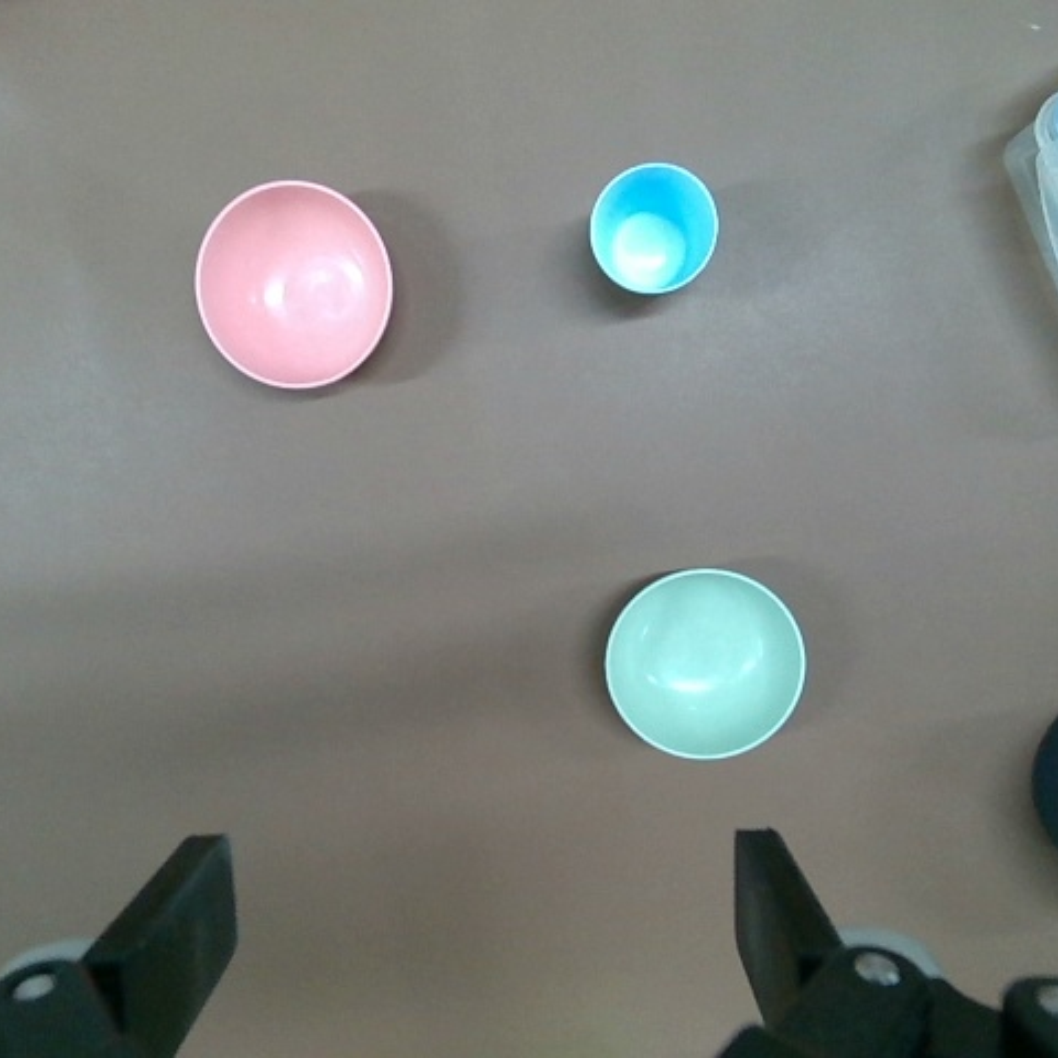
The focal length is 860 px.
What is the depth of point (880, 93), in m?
0.56
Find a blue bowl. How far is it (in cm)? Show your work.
Location: (653, 219)
Edge pixels: (654, 164), (654, 294)
Size in pixels = 294 − 164 = 130 px
Physical size ≈ 8.4 cm
Distance from the camera = focal length × physical size / size in pixels = 860 × 8.4 / 130 = 55.6 cm
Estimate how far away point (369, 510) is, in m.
0.64
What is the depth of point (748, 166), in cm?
57.8
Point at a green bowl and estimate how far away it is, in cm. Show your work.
Location: (706, 655)
Edge pixels: (607, 664), (805, 664)
Size in pixels = 805 − 607 = 198 px
Physical size ≈ 14.0 cm
Distance from the camera = focal length × physical size / size in pixels = 860 × 14.0 / 198 = 60.8 cm
